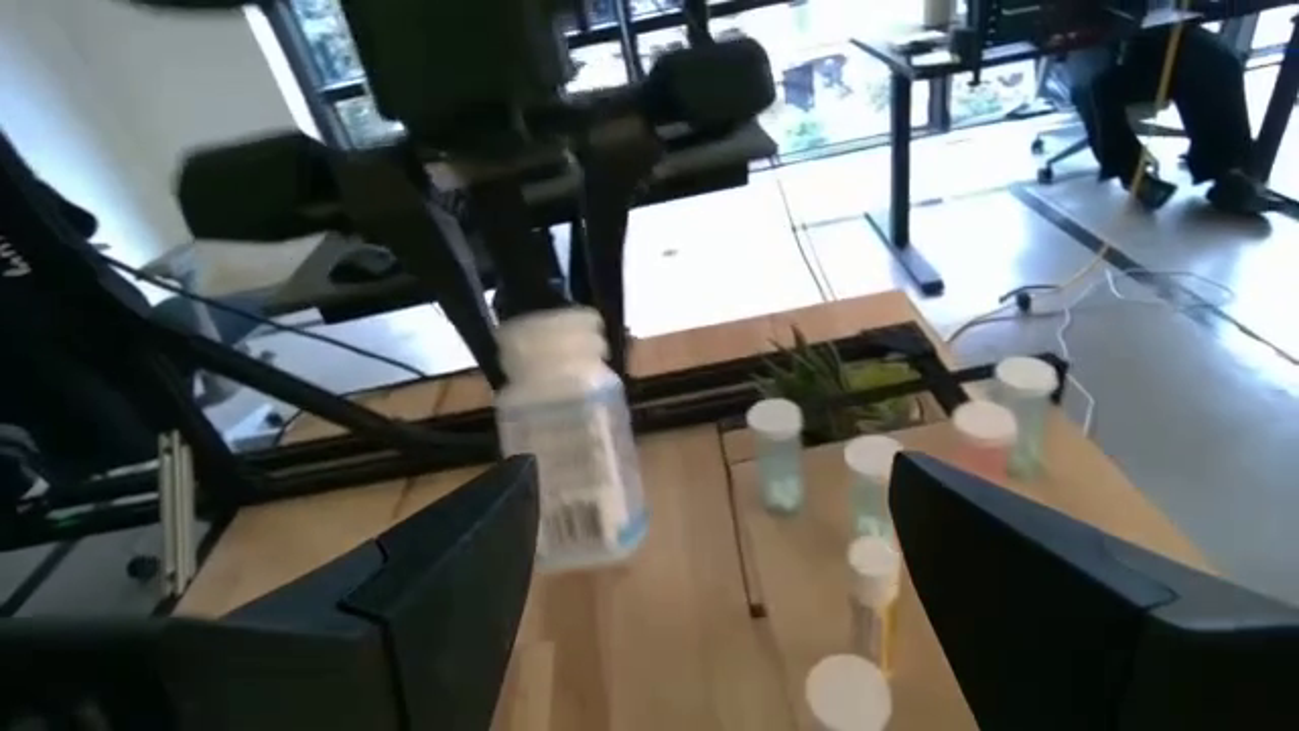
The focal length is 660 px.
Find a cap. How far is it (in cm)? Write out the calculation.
Position in the image: (849, 699)
Opposite edges: (806, 692), (890, 692)
Size in the image = 890 − 806 = 84 px
Physical size ≈ 2.6 cm
Distance = focal length × physical size ÷ size in the image = 660 × 2.6 ÷ 84 = 20.4 cm
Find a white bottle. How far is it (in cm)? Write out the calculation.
Position in the image: (561, 403)
Opposite edges: (541, 311), (592, 566)
Size in the image = √((592 − 541)² + (566 − 311)²) = 260 px
Physical size ≈ 8.4 cm
Distance = focal length × physical size ÷ size in the image = 660 × 8.4 ÷ 260 = 21.3 cm
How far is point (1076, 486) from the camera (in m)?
0.337
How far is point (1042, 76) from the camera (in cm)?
318.2
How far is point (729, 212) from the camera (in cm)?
325.5
